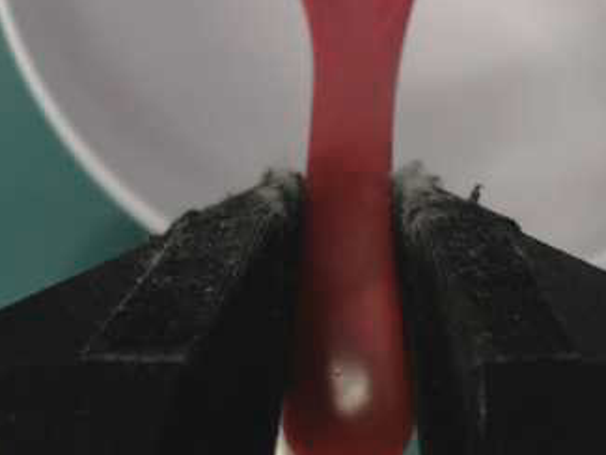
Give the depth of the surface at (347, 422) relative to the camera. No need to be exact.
The surface at (347, 422) sits about 0.16 m away.
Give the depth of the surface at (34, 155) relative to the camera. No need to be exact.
The surface at (34, 155) sits about 0.31 m away.
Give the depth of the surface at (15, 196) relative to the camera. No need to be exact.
The surface at (15, 196) sits about 0.31 m away.
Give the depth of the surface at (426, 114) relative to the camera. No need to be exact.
The surface at (426, 114) sits about 0.26 m away.
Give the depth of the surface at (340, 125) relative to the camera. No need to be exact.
The surface at (340, 125) sits about 0.17 m away.
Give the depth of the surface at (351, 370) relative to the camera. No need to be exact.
The surface at (351, 370) sits about 0.16 m away.
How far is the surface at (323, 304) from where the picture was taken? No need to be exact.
Depth: 0.16 m.
